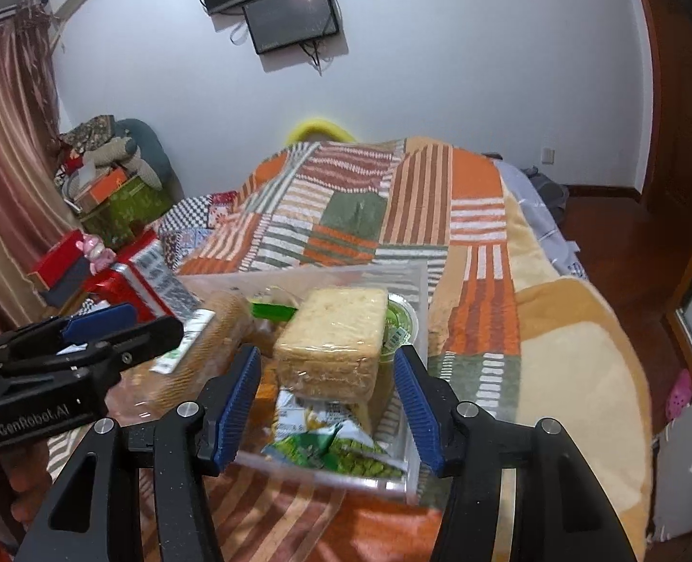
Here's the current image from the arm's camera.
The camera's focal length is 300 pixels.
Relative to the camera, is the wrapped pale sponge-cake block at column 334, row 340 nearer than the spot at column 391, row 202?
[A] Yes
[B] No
A
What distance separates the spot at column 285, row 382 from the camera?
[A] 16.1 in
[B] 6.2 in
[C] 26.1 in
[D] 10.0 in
B
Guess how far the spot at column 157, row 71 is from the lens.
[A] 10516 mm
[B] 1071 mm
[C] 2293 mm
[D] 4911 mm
B
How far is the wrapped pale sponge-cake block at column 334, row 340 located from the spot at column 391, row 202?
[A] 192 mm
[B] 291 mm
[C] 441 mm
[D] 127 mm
C
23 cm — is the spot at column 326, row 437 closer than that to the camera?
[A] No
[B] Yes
B
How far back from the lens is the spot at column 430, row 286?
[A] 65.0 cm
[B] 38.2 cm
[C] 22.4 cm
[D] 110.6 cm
B
